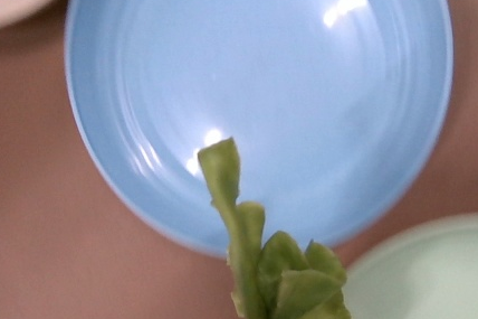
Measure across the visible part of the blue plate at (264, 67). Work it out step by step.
Real span: about 19.5 cm
Edges: (68, 84), (450, 84)
Apparent span = 450 - 68 = 382 px
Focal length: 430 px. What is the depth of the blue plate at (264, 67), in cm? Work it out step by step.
Distance from the camera = focal length * real span / apparent span = 430 * 19.5 / 382 = 22.0 cm
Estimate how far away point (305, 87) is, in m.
0.235
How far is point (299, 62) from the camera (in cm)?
23.3
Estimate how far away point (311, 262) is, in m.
0.158
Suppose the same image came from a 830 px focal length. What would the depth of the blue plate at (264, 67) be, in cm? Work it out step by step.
Distance from the camera = focal length * real span / apparent span = 830 * 19.5 / 382 = 42.4 cm
